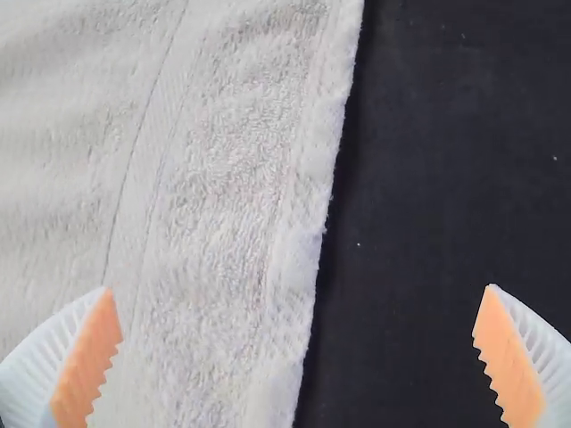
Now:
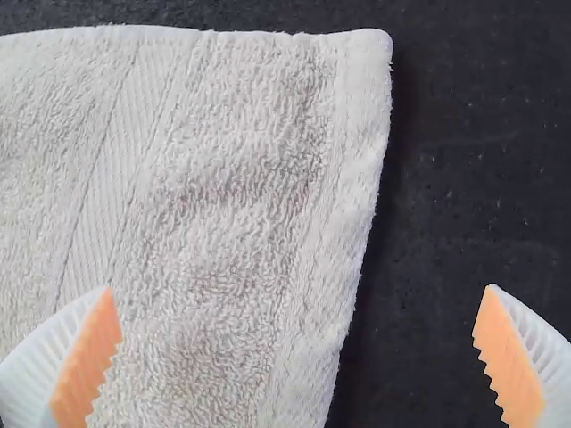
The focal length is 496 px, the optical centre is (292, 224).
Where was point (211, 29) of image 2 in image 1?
out of view
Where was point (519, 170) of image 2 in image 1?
[457, 20]
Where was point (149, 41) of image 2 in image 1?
out of view
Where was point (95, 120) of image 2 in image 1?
[173, 13]
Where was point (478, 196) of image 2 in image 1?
[429, 34]
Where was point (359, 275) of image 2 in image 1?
[354, 77]
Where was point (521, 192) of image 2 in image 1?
[460, 31]
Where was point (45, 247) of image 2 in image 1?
[135, 89]
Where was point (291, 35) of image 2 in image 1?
out of view
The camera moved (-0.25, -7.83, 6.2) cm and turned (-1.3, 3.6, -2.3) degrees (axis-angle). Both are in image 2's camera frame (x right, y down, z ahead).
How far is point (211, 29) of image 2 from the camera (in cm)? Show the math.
Same point in image 1: out of view, so can't triangulate
Depth by eye ≈ 15.4 cm
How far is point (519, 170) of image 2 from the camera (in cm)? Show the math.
Same point in image 1: (457, 20)
Lens distortion: too large to triangulate
Depth by eye ≈ 13.4 cm
